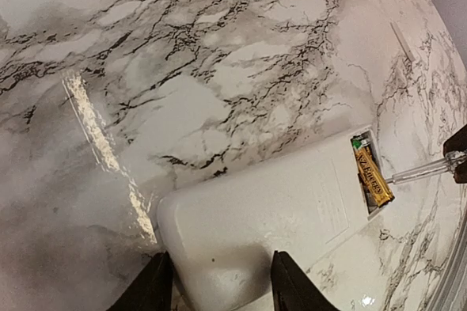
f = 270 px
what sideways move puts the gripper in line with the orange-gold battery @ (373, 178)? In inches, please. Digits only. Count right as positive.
3.2
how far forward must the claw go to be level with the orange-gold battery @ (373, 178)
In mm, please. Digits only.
41
